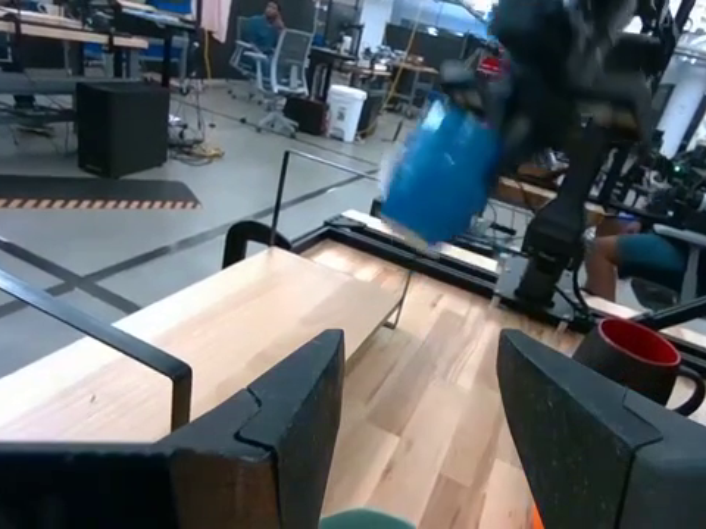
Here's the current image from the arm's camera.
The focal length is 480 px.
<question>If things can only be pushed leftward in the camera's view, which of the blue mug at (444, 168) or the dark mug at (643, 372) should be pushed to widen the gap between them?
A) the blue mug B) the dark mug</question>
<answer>A</answer>
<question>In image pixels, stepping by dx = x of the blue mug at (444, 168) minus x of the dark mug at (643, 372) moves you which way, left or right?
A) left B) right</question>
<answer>A</answer>
